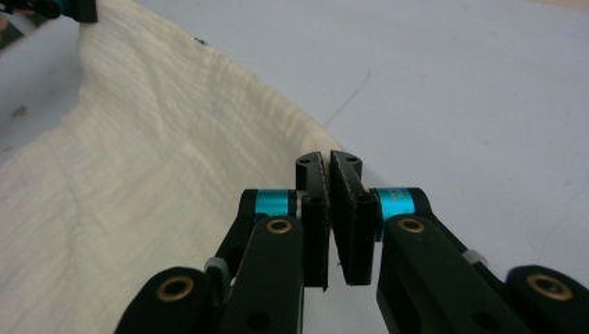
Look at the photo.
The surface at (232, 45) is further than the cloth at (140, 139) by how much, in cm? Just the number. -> 3.8
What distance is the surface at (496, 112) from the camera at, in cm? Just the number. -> 17.3
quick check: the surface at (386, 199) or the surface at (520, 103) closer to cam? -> surface at (386, 199)
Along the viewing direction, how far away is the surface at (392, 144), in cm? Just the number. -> 18.0
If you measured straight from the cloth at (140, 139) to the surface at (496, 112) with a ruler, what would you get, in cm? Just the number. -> 25.0
